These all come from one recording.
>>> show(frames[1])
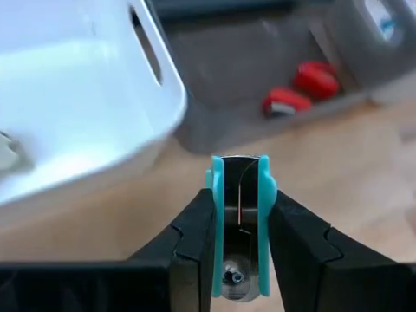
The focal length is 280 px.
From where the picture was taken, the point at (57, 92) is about 0.208 m away.
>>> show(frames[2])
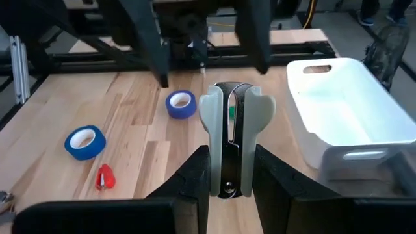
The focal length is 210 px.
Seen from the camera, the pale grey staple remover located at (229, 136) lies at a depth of 0.099 m.
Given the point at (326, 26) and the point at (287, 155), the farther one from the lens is the point at (326, 26).
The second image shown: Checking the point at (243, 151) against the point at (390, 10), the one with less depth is the point at (243, 151).
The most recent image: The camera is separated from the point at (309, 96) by 0.446 m.
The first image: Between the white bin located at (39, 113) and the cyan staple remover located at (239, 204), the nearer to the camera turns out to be the cyan staple remover.
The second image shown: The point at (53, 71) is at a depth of 0.558 m.
